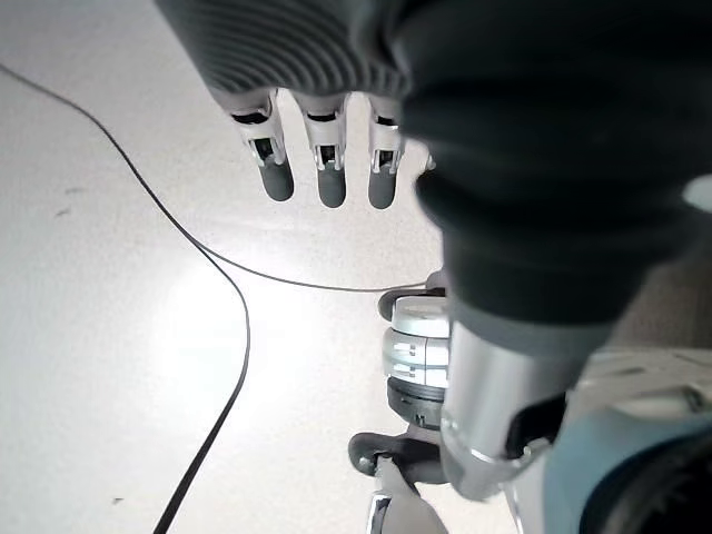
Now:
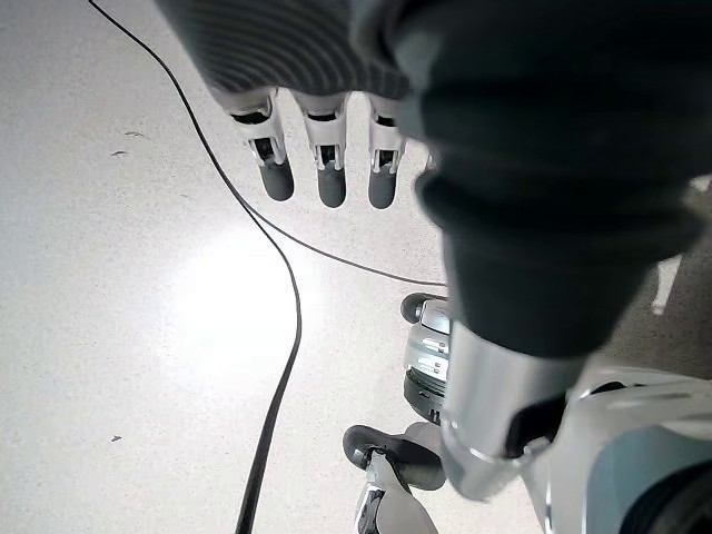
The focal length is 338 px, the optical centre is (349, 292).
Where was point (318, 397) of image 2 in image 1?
[313, 415]
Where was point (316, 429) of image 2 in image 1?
[318, 448]
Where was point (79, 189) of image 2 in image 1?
[29, 257]
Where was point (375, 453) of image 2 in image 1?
[381, 458]
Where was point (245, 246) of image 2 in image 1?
[209, 280]
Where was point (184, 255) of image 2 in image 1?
[148, 302]
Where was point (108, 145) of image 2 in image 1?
[50, 207]
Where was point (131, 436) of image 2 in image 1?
[132, 496]
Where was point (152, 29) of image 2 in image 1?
[72, 83]
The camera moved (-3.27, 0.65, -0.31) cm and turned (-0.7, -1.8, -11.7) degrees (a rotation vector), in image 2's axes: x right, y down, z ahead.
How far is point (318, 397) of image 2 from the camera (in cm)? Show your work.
In image 1: (313, 415)
Lens distortion: small
With the camera's turn undone = (313, 415) rotated by (0.7, 1.8, 11.7) degrees = (300, 401)
Disparity in x = 300 - 318 = -18 px
Pixels from centre = 300 - 349 = -49 px
Depth = (focal length × move right - pixels from centre × move ahead) / disparity = (338 × (-3.27) - (-49) × (-0.31)) / (-18) = (-1105.26 - 15.19) / (-18) = -1120.45 / (-18) = 62.2 cm
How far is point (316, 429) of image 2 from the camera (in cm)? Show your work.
In image 1: (318, 448)
Lens distortion: small
With the camera's turn undone = (318, 448) rotated by (0.7, 1.8, 11.7) degrees = (298, 434)
Disparity in x = 298 - 316 = -18 px
Pixels from centre = 298 - 349 = -51 px
Depth = (focal length × move right - pixels from centre × move ahead) / disparity = (338 × (-3.27) - (-51) × (-0.31)) / (-18) = (-1105.26 - 15.81) / (-18) = -1121.07 / (-18) = 62.3 cm
